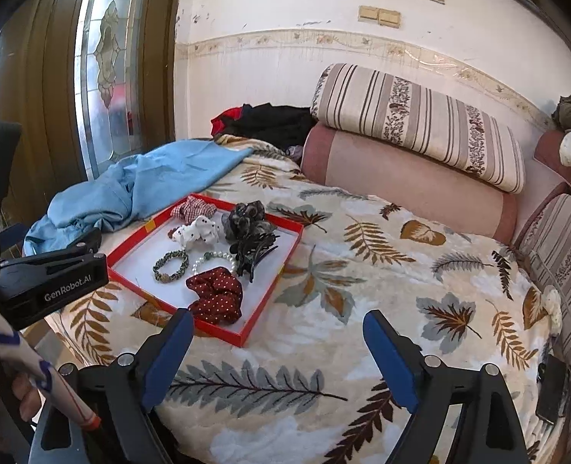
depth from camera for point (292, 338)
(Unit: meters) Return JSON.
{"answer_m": 0.276}
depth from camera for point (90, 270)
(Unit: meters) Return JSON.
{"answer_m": 0.101}
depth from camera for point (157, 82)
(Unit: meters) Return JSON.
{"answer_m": 0.945}
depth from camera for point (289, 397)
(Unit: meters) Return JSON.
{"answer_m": 0.209}
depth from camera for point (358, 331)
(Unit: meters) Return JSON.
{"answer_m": 0.295}
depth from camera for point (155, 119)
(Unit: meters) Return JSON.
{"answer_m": 1.049}
